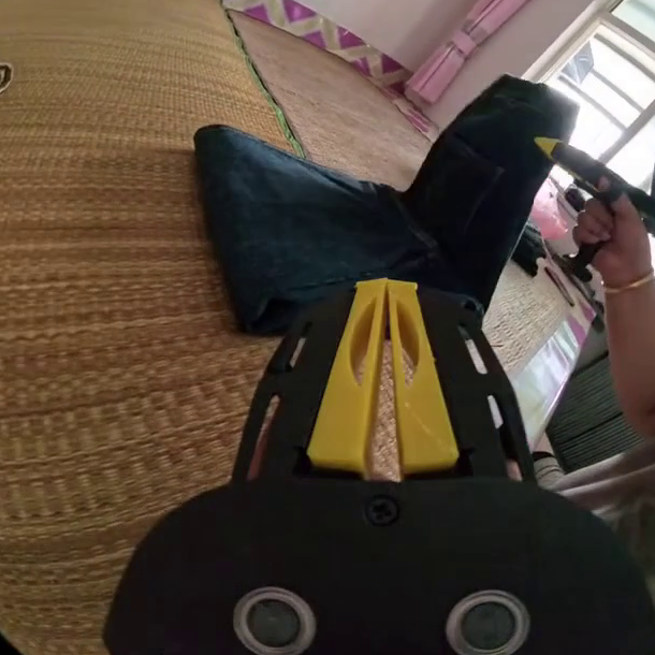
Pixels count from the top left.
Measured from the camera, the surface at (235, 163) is 262 mm away.
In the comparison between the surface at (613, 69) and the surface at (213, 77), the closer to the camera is the surface at (213, 77).
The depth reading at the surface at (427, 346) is 89 mm.
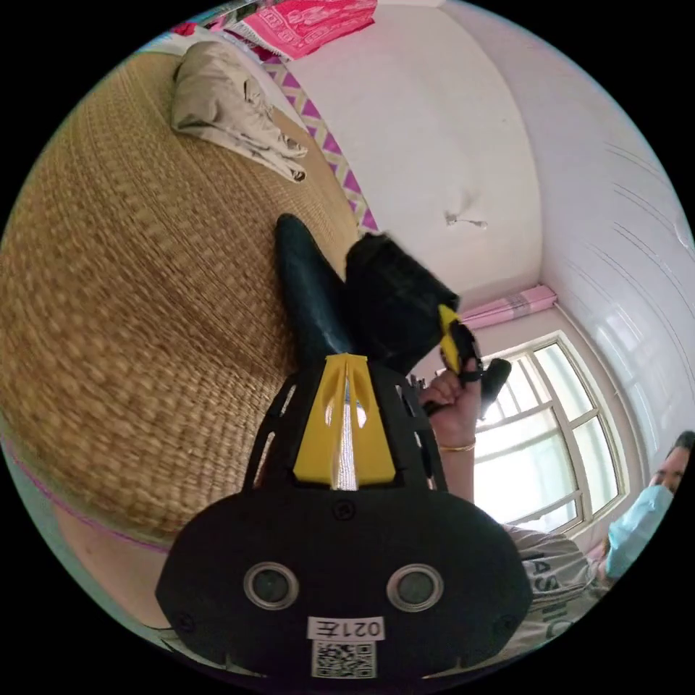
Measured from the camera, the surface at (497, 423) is 1518 mm away.
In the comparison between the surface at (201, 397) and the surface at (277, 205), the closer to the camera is the surface at (201, 397).
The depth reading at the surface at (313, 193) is 476 mm.
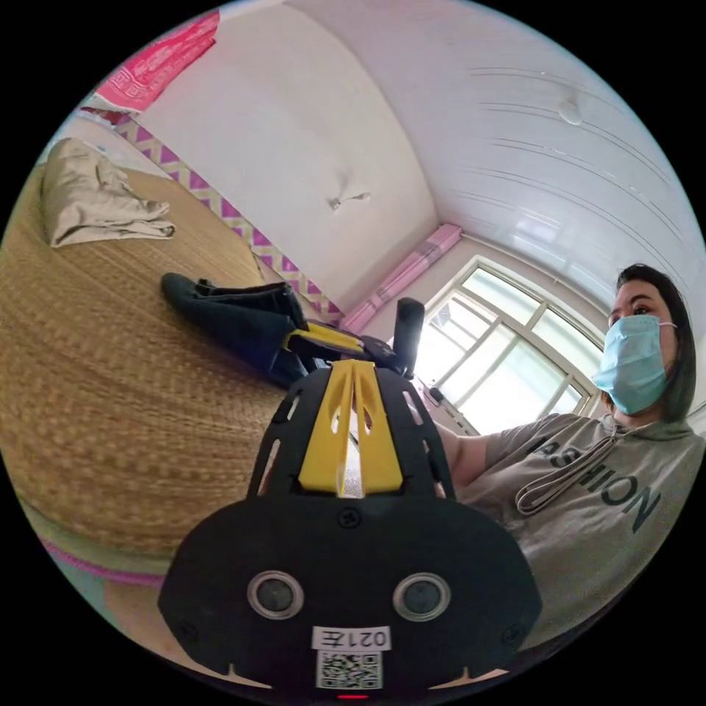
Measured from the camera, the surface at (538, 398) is 1395 mm away.
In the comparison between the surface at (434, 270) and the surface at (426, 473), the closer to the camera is the surface at (426, 473).
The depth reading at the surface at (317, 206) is 1562 mm.
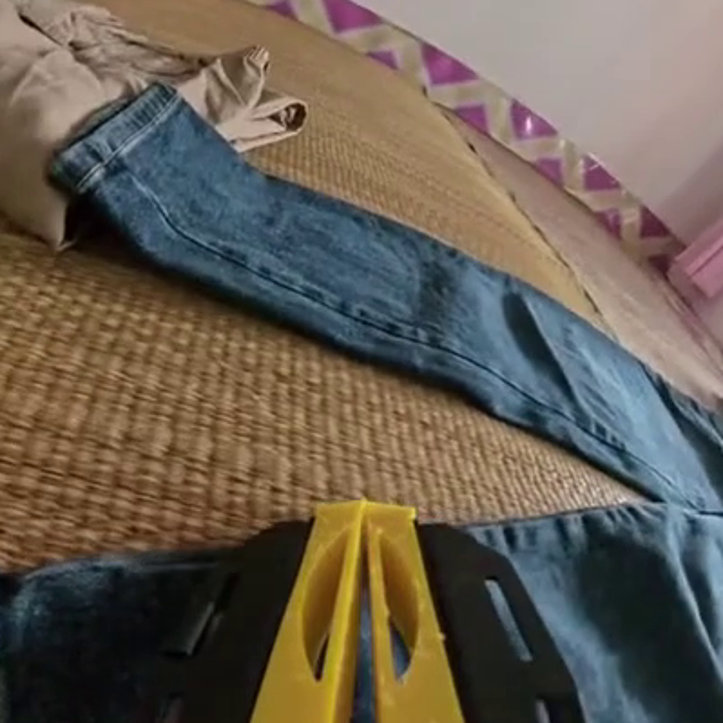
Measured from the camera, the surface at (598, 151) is 1860 mm away.
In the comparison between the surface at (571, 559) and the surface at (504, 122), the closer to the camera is the surface at (571, 559).
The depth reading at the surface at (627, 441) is 369 mm.
